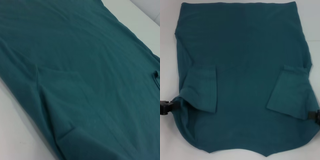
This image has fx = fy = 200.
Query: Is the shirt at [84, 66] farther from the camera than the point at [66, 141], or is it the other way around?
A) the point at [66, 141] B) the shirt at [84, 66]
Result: B)
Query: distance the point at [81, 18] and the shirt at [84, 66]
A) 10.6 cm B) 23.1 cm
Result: B)
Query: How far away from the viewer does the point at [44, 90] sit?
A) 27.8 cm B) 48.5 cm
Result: A)
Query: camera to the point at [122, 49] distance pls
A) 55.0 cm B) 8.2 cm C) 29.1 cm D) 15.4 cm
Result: A)
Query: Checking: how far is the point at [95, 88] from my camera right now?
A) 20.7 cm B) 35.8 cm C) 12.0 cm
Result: B)
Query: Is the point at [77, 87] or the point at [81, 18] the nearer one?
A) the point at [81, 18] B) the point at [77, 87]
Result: B)
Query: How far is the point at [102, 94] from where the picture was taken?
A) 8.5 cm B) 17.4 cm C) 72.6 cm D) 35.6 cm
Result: D)
